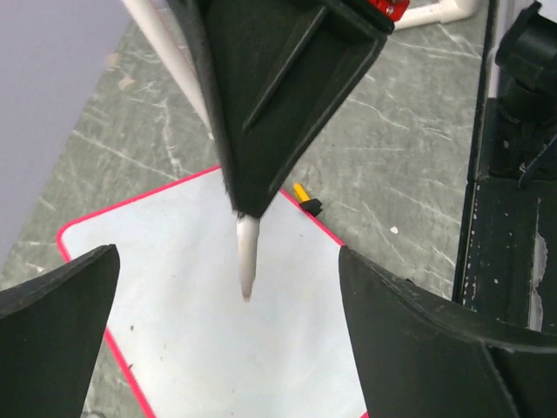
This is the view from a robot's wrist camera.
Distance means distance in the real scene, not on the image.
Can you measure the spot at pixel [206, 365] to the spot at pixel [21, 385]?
27.1cm
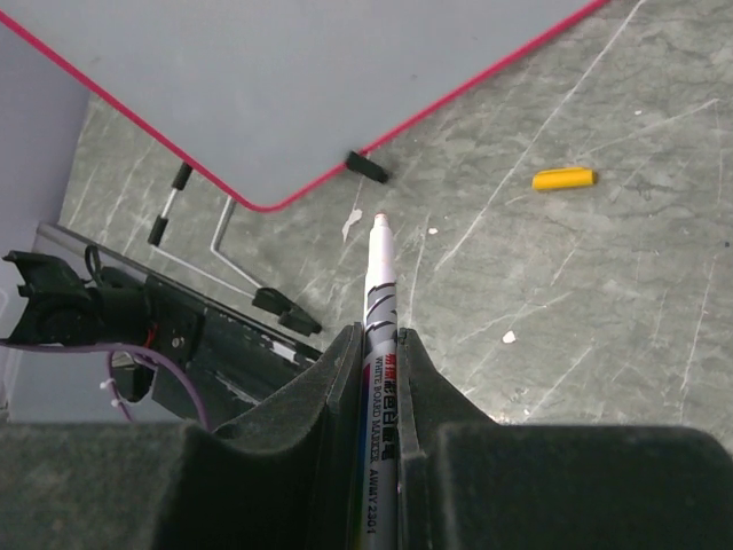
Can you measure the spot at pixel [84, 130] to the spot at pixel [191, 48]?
49.6cm
